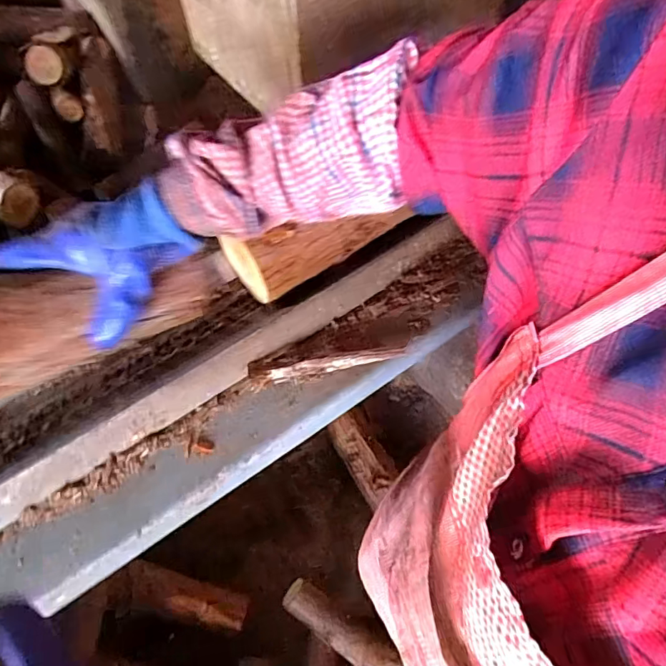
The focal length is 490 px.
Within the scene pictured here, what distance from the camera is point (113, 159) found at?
2.254 meters

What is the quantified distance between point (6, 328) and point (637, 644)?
42.4 centimetres

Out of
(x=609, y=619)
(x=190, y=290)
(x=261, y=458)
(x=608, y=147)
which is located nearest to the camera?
(x=609, y=619)

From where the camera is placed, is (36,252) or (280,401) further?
(280,401)

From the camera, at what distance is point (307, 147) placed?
38.4cm

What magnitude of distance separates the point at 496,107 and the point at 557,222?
84mm

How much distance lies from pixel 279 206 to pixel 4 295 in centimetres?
22.4

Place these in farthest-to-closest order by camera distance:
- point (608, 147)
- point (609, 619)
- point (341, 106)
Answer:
1. point (341, 106)
2. point (608, 147)
3. point (609, 619)

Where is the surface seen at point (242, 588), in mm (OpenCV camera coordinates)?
(-223, 633, 1180)

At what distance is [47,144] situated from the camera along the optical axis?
2138 mm

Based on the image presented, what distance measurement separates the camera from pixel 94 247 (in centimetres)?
39.6

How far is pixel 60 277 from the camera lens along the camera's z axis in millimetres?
399

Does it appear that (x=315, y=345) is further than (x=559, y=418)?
Yes

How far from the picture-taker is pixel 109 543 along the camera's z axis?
45.3cm

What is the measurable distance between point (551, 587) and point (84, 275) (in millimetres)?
390

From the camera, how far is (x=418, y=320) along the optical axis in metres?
0.576

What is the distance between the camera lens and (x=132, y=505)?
0.472 metres

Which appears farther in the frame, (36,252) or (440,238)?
(440,238)

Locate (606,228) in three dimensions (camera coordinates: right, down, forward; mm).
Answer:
(120, -45, 223)

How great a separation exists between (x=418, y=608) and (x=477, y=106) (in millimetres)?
401

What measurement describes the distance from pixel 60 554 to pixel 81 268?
271 millimetres

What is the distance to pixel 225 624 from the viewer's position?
3.653 feet

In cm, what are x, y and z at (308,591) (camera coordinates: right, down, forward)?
(-5.2, 55.3, 101.8)
